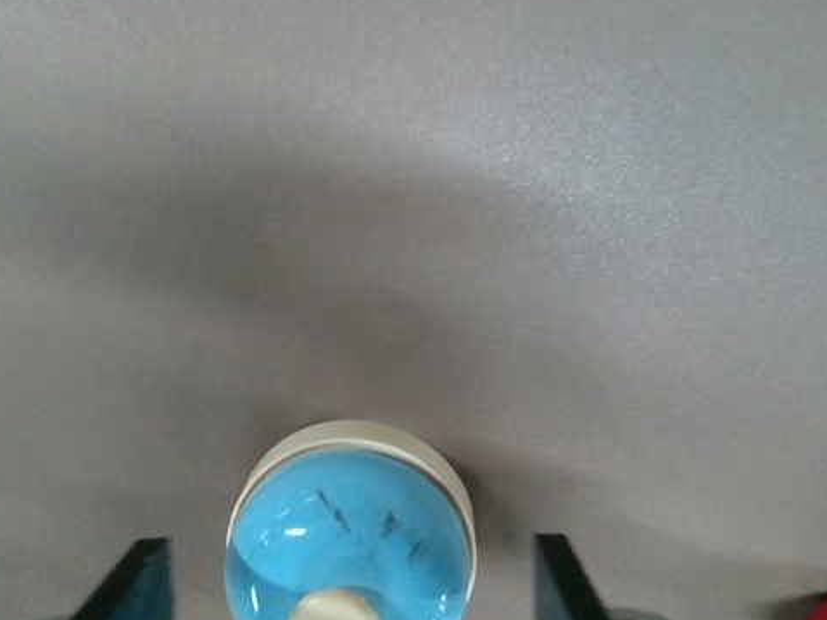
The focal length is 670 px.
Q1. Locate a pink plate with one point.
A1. I can't spot any pink plate.

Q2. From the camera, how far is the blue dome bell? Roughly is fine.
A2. approximately 14 centimetres

